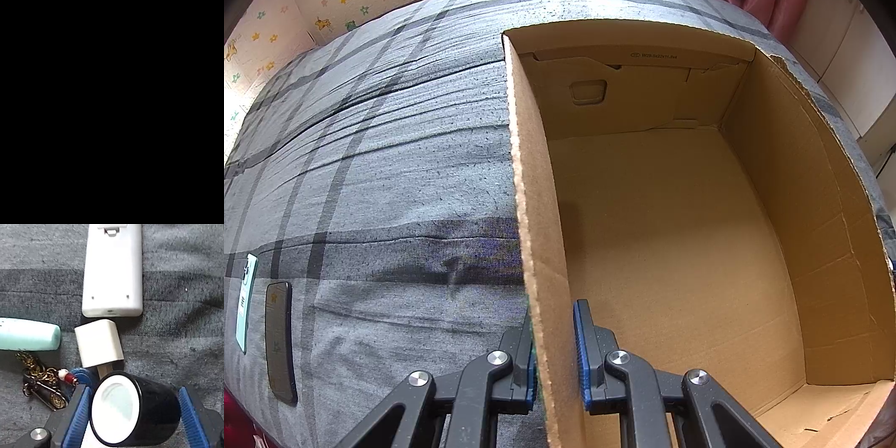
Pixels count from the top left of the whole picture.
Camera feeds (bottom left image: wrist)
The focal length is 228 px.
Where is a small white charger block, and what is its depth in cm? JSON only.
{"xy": [98, 347], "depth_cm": 15.1}
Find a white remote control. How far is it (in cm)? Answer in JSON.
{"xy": [114, 249], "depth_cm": 16.9}
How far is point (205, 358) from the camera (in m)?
0.160
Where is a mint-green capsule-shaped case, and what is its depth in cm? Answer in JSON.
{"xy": [13, 334], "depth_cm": 15.7}
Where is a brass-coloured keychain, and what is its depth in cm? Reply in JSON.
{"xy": [44, 387], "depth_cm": 16.4}
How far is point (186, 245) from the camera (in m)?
0.177
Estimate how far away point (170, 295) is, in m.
0.171
